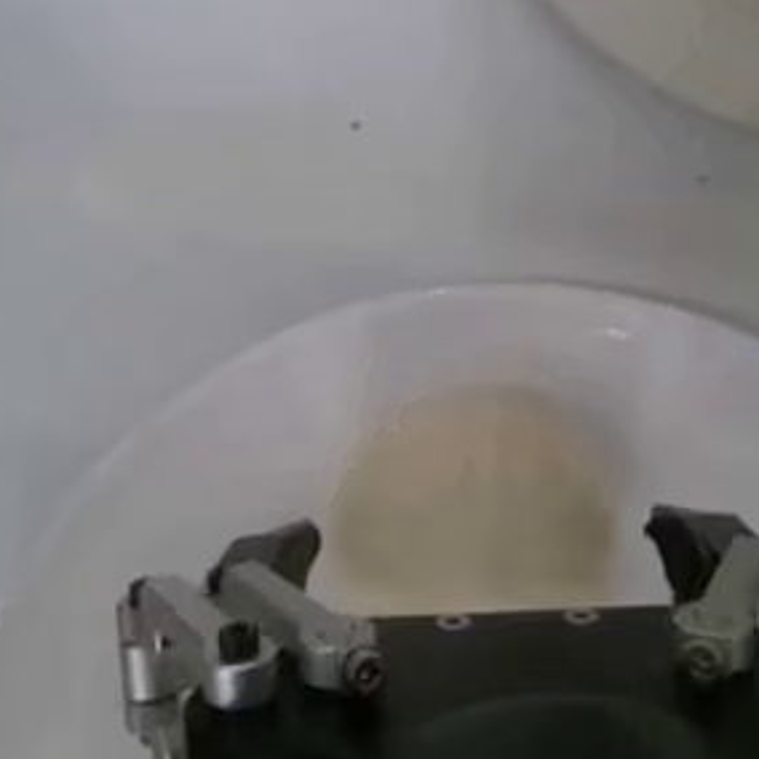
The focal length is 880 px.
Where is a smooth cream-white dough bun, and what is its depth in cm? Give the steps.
Pixel: (471, 511)
Edges: (334, 502), (609, 494)
Size in the image = √((609 - 334)² + (502 - 494)²) = 275 px
Real size ≈ 8.0 cm
Distance from the camera = focal length × real size / size in the image = 880 × 8.0 / 275 = 25.6 cm
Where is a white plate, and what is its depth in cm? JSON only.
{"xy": [738, 436], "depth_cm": 25.5}
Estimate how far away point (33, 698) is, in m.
0.248
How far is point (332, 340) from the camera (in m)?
0.251
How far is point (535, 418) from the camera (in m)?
0.255
